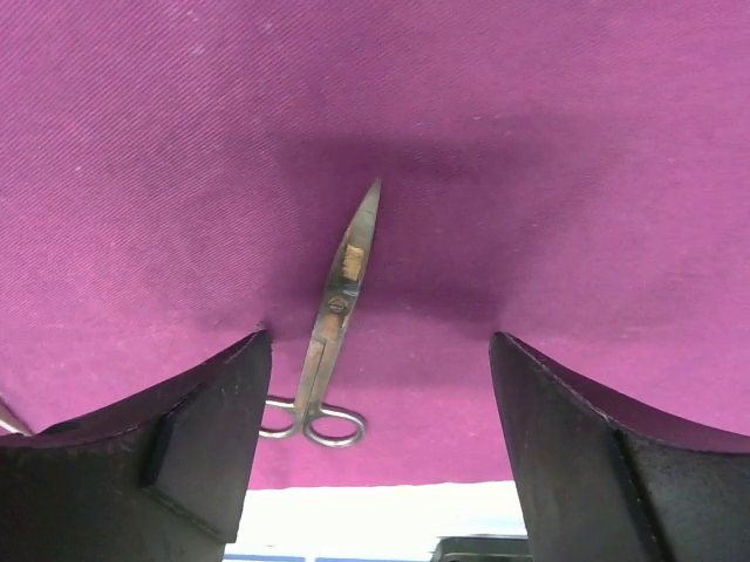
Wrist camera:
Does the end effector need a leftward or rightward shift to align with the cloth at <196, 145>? Left
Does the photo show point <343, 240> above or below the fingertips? Above
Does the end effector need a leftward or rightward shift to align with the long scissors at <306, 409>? Left
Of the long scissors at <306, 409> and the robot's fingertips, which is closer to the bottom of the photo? The long scissors at <306, 409>
